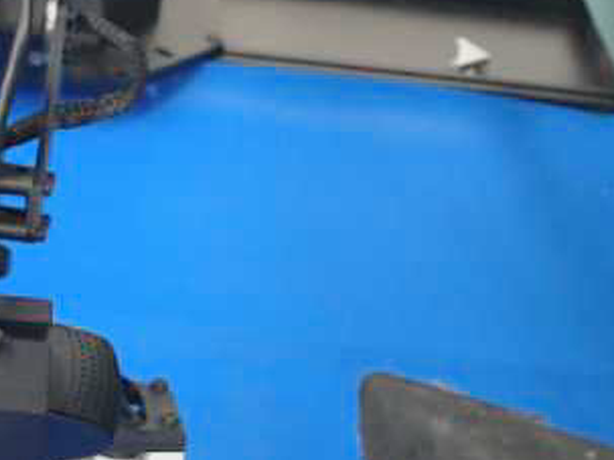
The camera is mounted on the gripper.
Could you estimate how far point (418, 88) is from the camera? Its depth is about 805 millimeters.
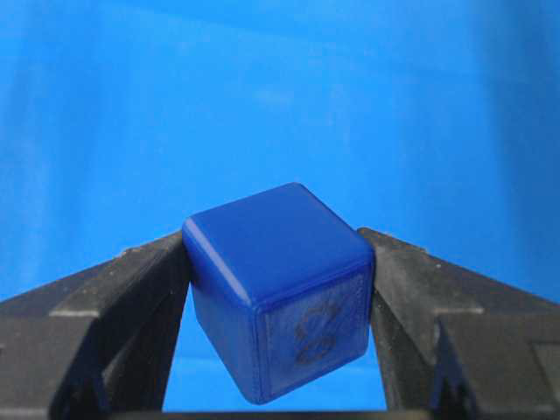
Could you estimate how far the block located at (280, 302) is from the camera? Its depth is about 111 millimeters.
